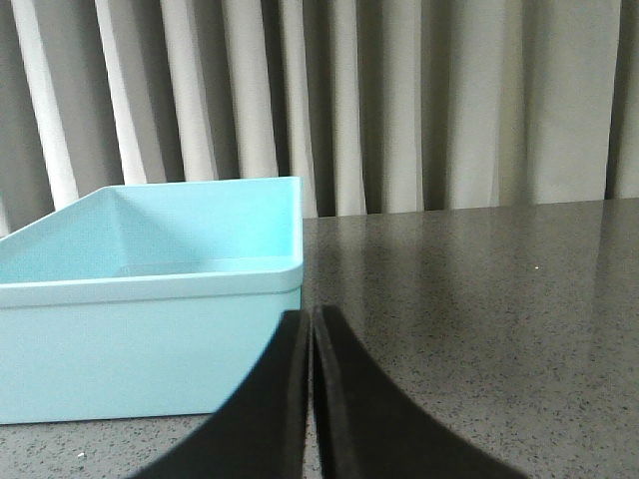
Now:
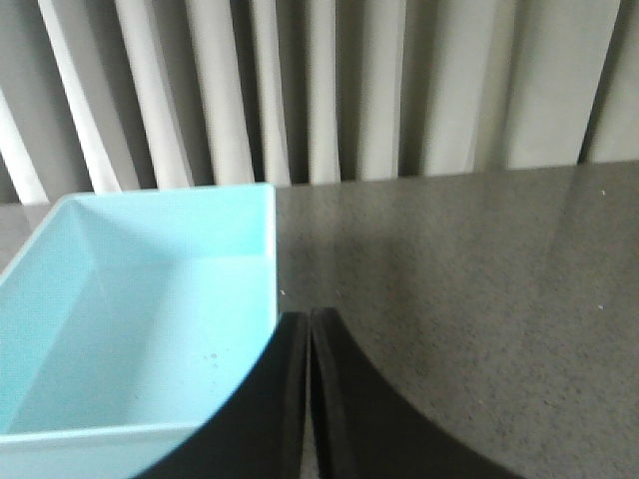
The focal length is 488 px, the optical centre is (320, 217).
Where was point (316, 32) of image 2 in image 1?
[342, 68]
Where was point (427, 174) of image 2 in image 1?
[453, 208]
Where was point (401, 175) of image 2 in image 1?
[427, 209]
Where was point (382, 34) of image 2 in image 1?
[402, 68]
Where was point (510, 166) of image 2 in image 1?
[536, 201]
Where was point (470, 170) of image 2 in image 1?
[496, 205]
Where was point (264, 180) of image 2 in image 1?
hidden
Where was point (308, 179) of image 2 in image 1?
[335, 212]
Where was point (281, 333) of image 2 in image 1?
on the gripper
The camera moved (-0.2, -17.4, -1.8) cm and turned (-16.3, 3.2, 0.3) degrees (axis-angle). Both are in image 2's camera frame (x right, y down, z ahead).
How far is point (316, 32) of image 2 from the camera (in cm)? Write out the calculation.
In image 1: (342, 68)
Lens distortion: small
Corrected for the turn = (342, 68) rotated by (16.3, -3.2, -0.3) degrees = (314, -103)
Shift in y = -103 - 32 = -135 px
Pixels from centre = -103 - 217 = -320 px
Depth = (focal length * move down - pixels from centre * move ahead) / shift = (488 * (-17.4) - (-320) * (-1.8)) / (-135) = (-8491.2 - 576) / (-135) = -9067.2 / (-135) = 67.2 cm
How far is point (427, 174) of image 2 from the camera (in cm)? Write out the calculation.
In image 1: (453, 208)
Lens distortion: small
Corrected for the turn = (453, 208) rotated by (16.3, -3.2, -0.3) degrees = (429, 65)
Shift in y = 65 - 174 = -109 px
Pixels from centre = 65 - 217 = -152 px
Depth = (focal length * move down - pixels from centre * move ahead) / shift = (488 * (-17.4) - (-152) * (-1.8)) / (-109) = (-8491.2 - 273.6) / (-109) = -8764.8 / (-109) = 80.4 cm
